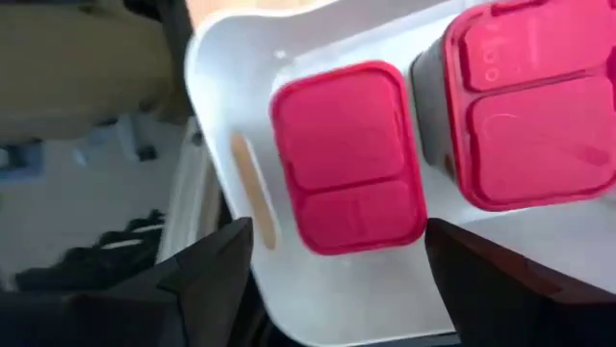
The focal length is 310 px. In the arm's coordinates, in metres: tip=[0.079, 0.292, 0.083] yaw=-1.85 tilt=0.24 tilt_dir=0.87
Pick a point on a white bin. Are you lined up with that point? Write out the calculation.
White bin: at (221, 87)
Going straight down, the gripper lands at: (342, 222)
Gap right in the picture ~ -0.054 m
Gap up in the picture ~ 0.048 m
Picture right, in the arm's axes = (cos(yaw), sin(yaw)) = (cos(-1.85), sin(-1.85)) = (-0.276, -0.961)
Picture up, in the arm's axes = (-sin(yaw), cos(yaw)) = (0.961, -0.276)
Move = gap right * picture right + gap up * picture up = -0.054 * (-0.276, -0.961) + 0.048 * (0.961, -0.276) = (0.061, 0.039) m
Goal = tip + move = (0.079, 0.292) + (0.061, 0.039) = (0.140, 0.331) m
Distance to move = sqrt(0.061**2 + 0.039**2) = 0.072 m
Lined up (within 0.02 m)? 0.072 >= 0.02, so no
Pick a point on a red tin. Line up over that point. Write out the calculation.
Red tin: at (347, 153)
Going straight down, the gripper lands at: (342, 222)
Gap right in the picture ~ 0.001 m
Gap up in the picture ~ 0.025 m
Picture right, in the arm's axes = (cos(yaw), sin(yaw)) = (cos(-1.85), sin(-1.85)) = (-0.276, -0.961)
Picture up, in the arm's axes = (-sin(yaw), cos(yaw)) = (0.961, -0.276)
Move = gap right * picture right + gap up * picture up = 0.001 * (-0.276, -0.961) + 0.025 * (0.961, -0.276) = (0.024, -0.008) m
Goal = tip + move = (0.079, 0.292) + (0.024, -0.008) = (0.103, 0.284) m
Distance to move = sqrt(0.024**2 + (-0.008)**2) = 0.025 m
Already lined up (within 0.02 m)? 0.025 >= 0.02, so no
